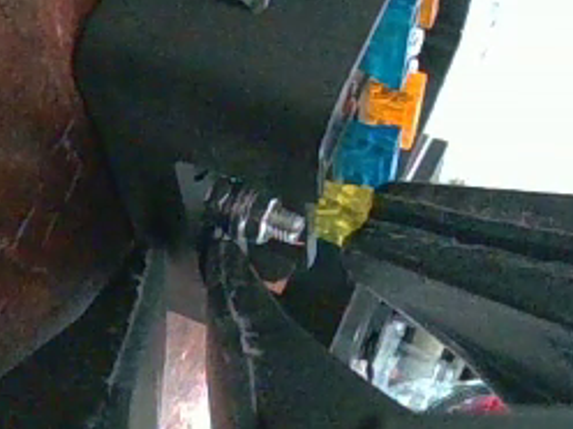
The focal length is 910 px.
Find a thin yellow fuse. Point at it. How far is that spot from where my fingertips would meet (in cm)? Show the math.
Where the fingertips would meet: at (149, 250), depth ≈ 15.0 cm
Thin yellow fuse: at (340, 208), depth ≈ 14.8 cm
Forward = object depth − fingertip depth = 14.8 − 15.0 = -0.2 cm
Right of the fingertips ≈ 3.1 cm
Down from the fingertips ≈ -0.7 cm
Distance = √(forward² + right² + down²) = √((-0.2)² + 3.1² + (-0.7)²) = 3.2 cm
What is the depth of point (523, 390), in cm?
14.2
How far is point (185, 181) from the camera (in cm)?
12.2
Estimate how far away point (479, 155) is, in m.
0.797
